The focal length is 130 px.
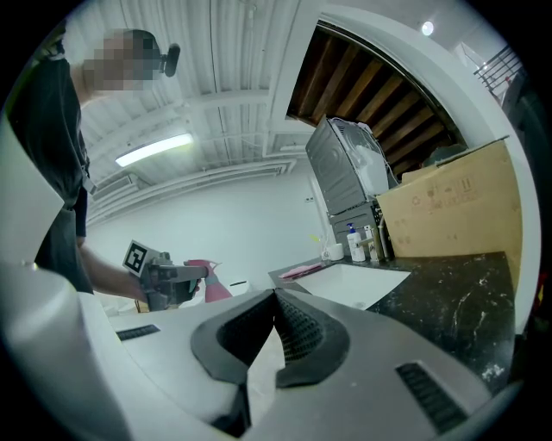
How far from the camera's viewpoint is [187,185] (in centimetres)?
228.5

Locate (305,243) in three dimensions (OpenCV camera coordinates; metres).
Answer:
(0.607, 0.427, 2.653)

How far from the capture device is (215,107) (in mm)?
1180

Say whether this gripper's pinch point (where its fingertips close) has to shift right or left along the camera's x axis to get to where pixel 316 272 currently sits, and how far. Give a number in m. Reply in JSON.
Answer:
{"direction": "right", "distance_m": 0.227}

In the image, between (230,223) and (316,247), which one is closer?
(230,223)

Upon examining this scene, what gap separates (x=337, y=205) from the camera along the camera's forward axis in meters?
1.108

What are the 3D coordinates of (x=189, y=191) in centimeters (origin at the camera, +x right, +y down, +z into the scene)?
(-184.0, -66.1, 241.0)

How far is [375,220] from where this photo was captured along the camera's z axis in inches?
30.45

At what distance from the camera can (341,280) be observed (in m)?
0.480

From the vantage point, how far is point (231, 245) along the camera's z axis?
93.82 inches

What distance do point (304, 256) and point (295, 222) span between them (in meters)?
0.718

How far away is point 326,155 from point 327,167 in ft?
0.362

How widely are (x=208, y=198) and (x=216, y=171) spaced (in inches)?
24.63

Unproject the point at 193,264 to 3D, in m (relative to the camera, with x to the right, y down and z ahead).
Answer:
(-0.190, 0.096, 0.261)

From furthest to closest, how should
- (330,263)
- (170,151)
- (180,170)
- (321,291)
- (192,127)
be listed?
(180,170)
(170,151)
(192,127)
(330,263)
(321,291)

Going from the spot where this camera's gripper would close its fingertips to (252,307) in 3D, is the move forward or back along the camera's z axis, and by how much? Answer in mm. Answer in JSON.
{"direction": "back", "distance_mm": 27}

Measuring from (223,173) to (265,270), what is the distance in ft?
6.578

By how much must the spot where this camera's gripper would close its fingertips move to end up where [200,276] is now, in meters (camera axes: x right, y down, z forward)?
(-0.160, 0.066, 0.144)

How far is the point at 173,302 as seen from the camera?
9.39 inches

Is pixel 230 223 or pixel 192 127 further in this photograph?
pixel 230 223

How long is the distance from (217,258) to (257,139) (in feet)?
7.580

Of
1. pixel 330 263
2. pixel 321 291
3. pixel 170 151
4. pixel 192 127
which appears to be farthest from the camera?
pixel 170 151

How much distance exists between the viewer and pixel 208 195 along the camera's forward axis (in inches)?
97.45

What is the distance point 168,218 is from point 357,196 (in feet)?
10.397

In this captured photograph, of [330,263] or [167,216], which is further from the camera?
[167,216]

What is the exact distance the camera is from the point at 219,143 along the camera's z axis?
193.3cm

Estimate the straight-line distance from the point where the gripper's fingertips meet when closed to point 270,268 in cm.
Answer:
246.4
